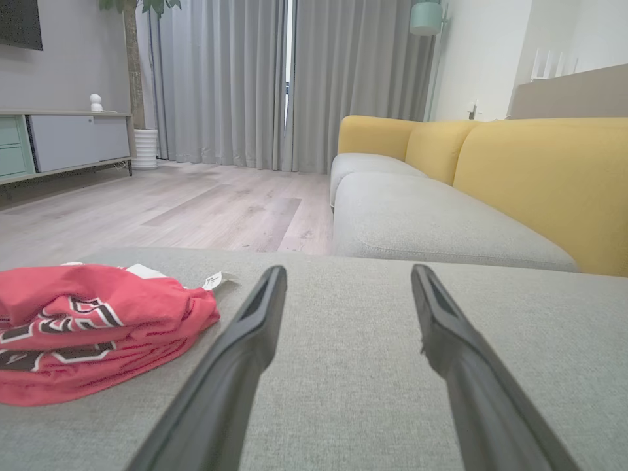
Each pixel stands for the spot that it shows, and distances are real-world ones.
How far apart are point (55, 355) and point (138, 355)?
0.05 metres

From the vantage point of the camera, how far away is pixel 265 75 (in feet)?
11.74

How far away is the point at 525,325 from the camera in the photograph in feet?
1.05

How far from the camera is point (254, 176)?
3.27 metres

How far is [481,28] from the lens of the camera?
7.165 ft

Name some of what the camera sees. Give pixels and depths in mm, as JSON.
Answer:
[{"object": "TV cabinet", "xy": [6, 147], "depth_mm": 1774}]

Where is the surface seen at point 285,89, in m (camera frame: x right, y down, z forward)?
(-0.303, -1.603, 3.620)

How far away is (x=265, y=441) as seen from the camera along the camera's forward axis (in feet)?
0.67

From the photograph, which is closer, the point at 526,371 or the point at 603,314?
the point at 526,371

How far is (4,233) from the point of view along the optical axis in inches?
59.46

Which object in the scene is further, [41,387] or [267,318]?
[41,387]

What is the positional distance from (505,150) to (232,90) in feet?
10.49

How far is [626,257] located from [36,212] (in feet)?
8.12

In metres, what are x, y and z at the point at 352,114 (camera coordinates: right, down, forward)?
(0.439, -1.368, 3.627)

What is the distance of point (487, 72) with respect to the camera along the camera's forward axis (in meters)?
2.05

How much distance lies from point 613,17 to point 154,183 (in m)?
3.04

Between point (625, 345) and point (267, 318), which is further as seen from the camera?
point (625, 345)

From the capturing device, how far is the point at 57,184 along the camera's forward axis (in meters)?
2.40
